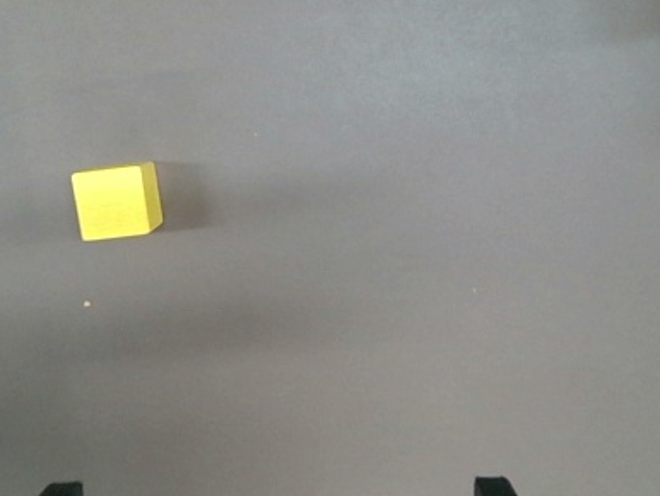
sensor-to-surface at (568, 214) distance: 51.9 centimetres
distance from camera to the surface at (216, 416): 55.4 centimetres
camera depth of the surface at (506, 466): 56.1 centimetres
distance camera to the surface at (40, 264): 53.1 centimetres
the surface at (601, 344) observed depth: 53.9 centimetres
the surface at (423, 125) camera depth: 50.8 centimetres
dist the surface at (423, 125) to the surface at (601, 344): 23.1 centimetres
